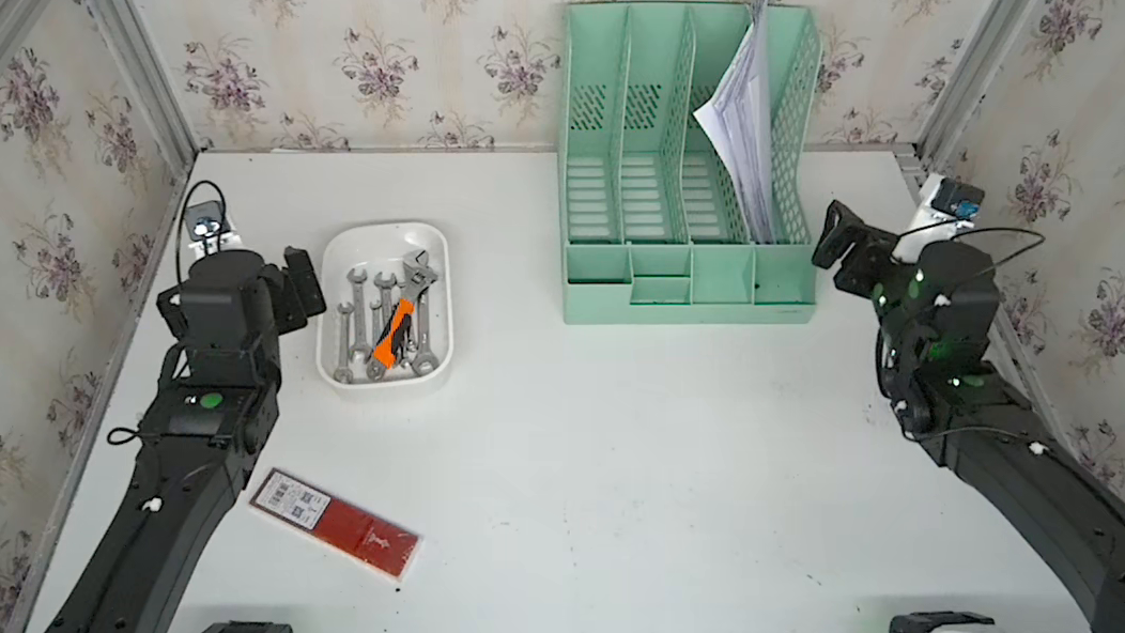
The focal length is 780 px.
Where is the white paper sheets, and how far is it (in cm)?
(735, 110), 90.9 cm
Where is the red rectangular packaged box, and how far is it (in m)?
(385, 545), 0.832 m
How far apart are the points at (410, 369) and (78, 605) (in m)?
0.55
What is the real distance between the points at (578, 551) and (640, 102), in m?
0.63
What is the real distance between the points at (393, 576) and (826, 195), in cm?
81.1
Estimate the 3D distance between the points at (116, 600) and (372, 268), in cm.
64.4
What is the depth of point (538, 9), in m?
1.09
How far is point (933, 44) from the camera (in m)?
1.14
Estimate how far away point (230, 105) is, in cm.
119.8
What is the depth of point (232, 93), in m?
1.19
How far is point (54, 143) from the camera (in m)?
0.95
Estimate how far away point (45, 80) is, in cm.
93.1
